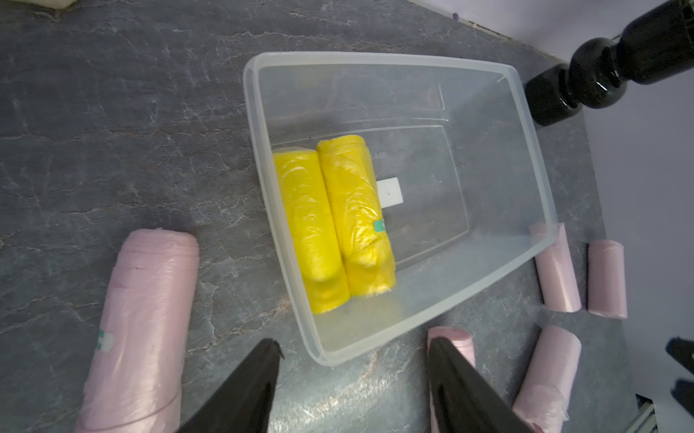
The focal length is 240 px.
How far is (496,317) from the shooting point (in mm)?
351

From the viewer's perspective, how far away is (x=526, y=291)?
387 mm

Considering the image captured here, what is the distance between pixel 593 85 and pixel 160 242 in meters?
0.581

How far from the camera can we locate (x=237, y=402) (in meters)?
0.064

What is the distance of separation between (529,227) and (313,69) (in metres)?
0.291

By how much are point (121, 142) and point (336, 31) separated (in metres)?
0.246

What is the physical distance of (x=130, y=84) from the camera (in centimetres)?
20.0

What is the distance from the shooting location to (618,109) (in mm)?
502

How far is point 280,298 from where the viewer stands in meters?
0.230

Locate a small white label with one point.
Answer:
(389, 191)

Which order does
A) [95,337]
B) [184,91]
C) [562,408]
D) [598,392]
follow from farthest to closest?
[598,392]
[562,408]
[184,91]
[95,337]

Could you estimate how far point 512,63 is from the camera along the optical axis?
17.80 inches

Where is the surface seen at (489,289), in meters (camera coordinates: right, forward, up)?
(0.204, 0.352, -0.103)

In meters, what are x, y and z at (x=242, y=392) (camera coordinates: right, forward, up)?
(-0.029, 0.067, -0.046)

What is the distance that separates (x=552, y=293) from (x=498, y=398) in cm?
42.3

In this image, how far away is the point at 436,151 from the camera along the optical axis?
0.338 m

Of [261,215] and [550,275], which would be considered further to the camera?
[550,275]

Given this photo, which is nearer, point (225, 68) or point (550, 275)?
point (225, 68)
